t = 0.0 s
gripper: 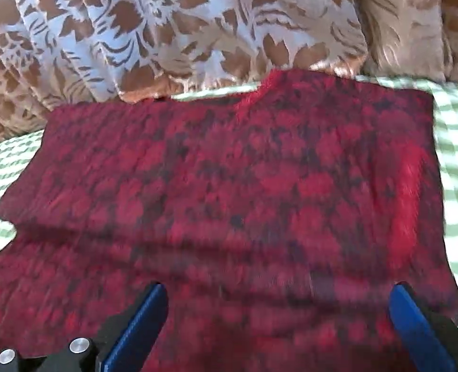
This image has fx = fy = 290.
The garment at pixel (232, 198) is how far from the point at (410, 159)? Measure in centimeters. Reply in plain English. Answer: The distance of the point at (410, 159) from the garment at pixel (232, 198) is about 10.3 cm.
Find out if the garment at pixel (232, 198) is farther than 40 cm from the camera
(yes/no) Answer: No
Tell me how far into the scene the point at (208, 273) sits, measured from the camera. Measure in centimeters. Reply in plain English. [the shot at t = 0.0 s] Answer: The point at (208, 273) appears at a camera distance of 15.1 cm.
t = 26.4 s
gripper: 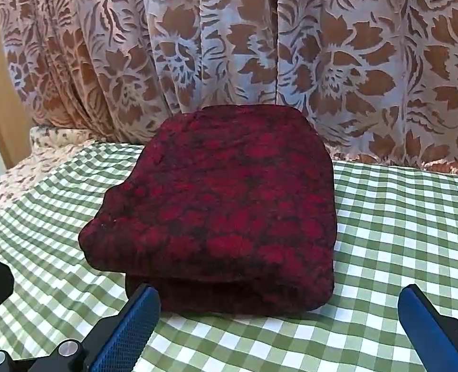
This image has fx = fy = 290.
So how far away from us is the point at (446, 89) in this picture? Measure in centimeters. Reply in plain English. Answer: In camera coordinates, the point at (446, 89) has a depth of 33.9 cm.
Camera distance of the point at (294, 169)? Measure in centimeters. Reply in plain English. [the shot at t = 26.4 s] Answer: The distance between the lens and the point at (294, 169) is 26.2 cm.
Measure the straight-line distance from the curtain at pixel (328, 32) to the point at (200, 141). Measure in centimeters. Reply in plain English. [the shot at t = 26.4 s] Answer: Measured point to point, the curtain at pixel (328, 32) and the point at (200, 141) are 27.6 cm apart.
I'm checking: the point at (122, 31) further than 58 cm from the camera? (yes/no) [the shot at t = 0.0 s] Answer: No
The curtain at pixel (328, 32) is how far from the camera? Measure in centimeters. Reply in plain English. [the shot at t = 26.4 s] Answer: Seen from the camera, the curtain at pixel (328, 32) lies at a depth of 39.3 cm.
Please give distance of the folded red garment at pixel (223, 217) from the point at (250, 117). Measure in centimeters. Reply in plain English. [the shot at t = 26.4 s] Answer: The segment joining the folded red garment at pixel (223, 217) and the point at (250, 117) has a length of 15.8 cm.
